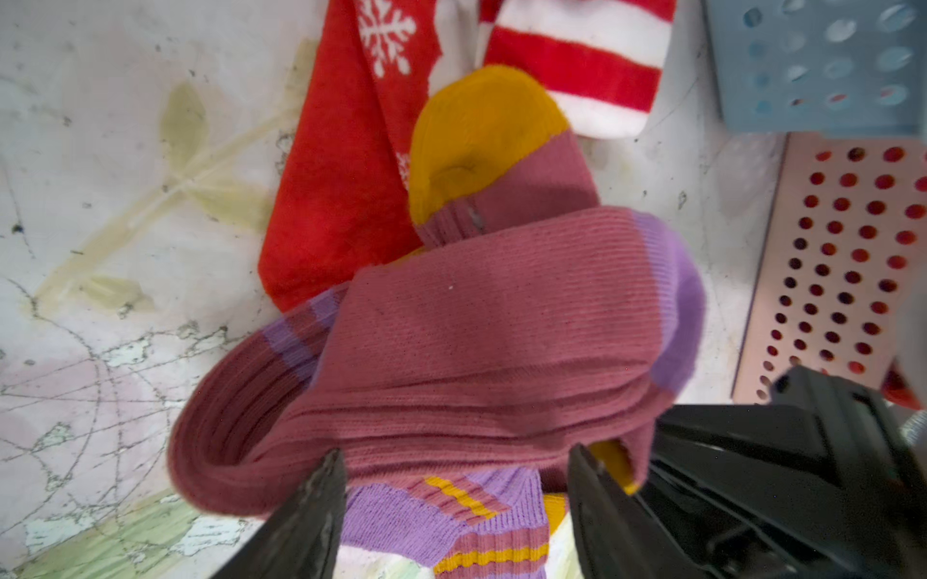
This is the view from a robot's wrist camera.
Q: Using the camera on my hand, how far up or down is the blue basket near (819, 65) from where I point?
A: up: 0.104 m
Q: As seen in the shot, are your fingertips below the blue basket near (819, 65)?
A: yes
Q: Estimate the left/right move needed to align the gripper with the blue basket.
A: right: 0.164 m
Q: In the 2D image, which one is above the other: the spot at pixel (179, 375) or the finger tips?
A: the spot at pixel (179, 375)
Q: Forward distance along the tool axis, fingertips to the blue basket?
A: 0.110 m
